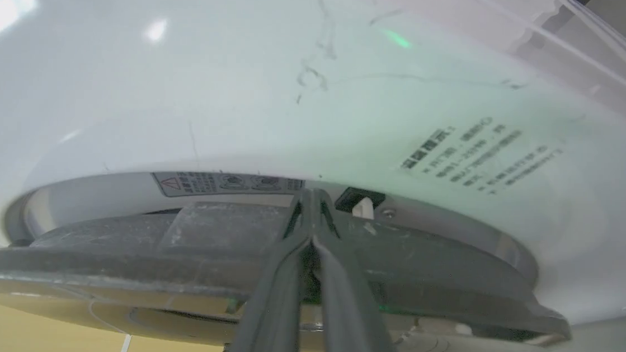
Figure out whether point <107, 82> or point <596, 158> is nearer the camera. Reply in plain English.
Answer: Point <107, 82>, by the look of it.
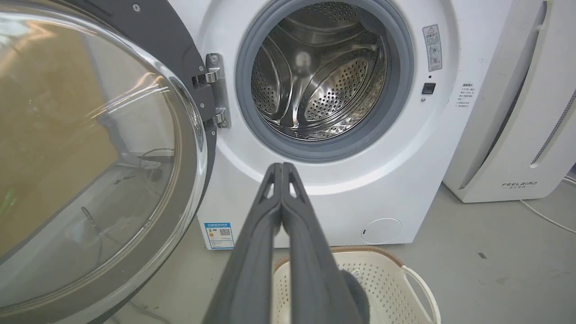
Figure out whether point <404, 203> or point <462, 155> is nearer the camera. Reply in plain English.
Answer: Point <404, 203>, by the look of it.
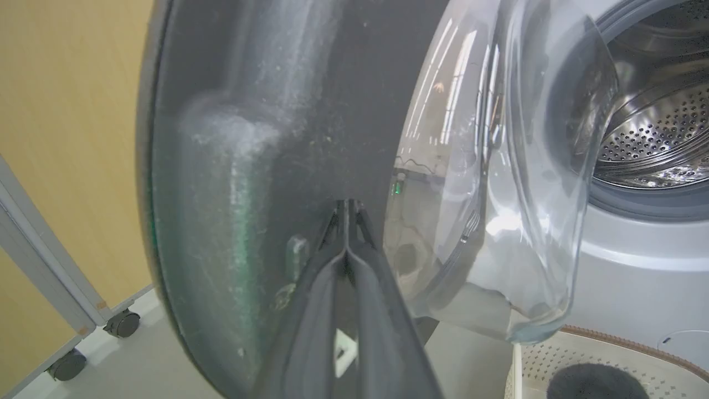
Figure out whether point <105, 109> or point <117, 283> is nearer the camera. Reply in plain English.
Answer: Point <105, 109>, by the look of it.
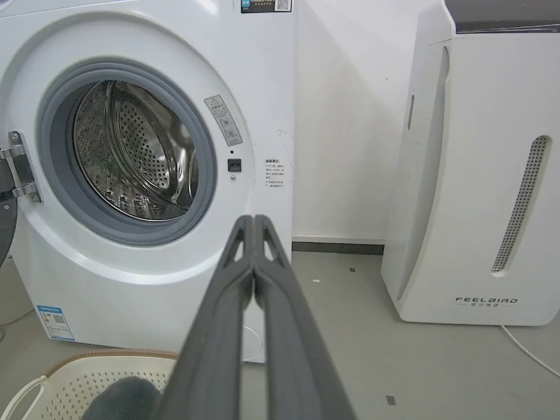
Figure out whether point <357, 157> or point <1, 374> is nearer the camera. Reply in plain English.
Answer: Point <1, 374>, by the look of it.
